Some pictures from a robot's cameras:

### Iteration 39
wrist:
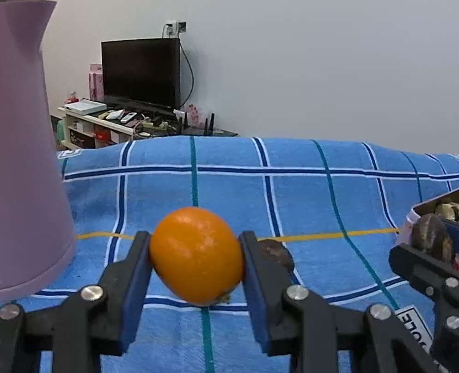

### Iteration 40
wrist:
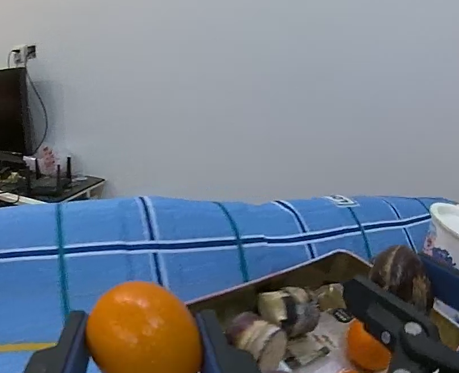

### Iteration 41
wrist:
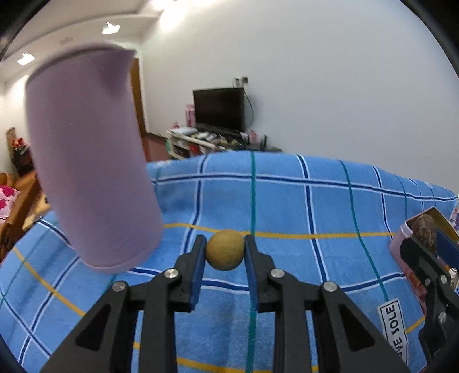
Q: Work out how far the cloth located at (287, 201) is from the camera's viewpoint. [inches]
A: 9.0in
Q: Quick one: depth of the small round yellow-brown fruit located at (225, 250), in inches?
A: 4.0in
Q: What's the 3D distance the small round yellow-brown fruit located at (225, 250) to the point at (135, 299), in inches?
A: 2.3in
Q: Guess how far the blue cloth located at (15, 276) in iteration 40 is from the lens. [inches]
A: 9.1in
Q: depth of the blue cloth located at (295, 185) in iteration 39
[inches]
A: 12.3in
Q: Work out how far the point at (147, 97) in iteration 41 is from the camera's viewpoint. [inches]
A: 128.1in
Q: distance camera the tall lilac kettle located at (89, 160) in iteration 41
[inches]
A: 4.3in
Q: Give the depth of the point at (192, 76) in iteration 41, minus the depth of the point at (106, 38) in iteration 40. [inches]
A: 23.3in
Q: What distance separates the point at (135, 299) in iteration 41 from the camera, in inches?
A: 2.5in
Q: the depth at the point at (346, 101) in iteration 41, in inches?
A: 34.8in
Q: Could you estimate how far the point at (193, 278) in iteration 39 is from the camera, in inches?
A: 3.7in
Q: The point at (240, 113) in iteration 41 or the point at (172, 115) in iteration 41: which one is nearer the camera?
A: The point at (240, 113) in iteration 41
